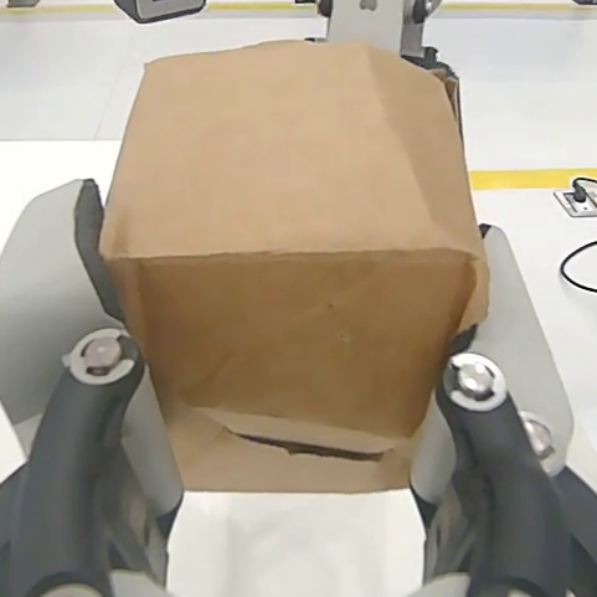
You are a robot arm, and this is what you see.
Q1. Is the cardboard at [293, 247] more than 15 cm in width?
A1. No.

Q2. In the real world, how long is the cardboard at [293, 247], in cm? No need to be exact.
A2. around 10 cm

